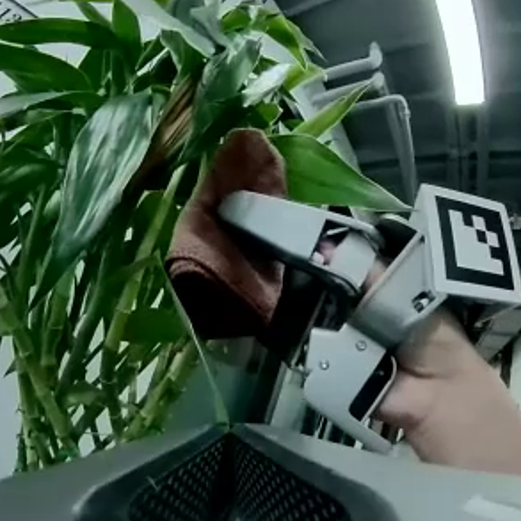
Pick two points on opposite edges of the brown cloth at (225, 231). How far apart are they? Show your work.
Physical span ≈ 14.4 cm
Endpoints: (221, 337), (229, 134)
Span in the image = √((229 - 221)² + (337 - 134)²) = 203 px
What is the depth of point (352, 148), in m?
2.101
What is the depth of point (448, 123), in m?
1.450
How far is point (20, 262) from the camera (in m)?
0.260
